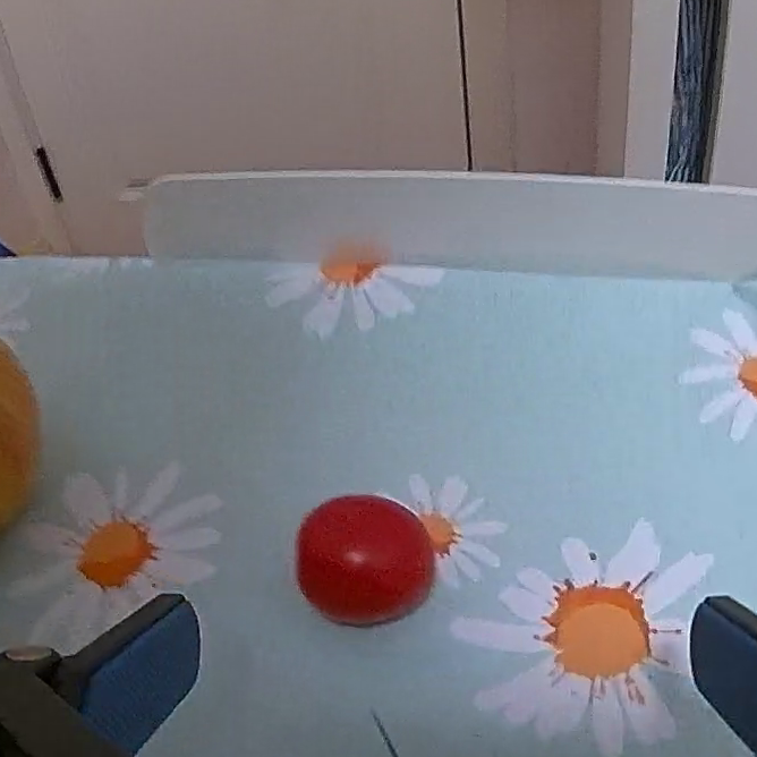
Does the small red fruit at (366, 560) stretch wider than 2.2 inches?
No
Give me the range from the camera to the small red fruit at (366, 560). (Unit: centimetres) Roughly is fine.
It's 19 centimetres away.
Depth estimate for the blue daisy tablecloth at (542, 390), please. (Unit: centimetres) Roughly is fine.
Depth: 25 centimetres.
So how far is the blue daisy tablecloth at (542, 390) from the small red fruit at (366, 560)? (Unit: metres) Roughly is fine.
Looks like 0.09 metres.
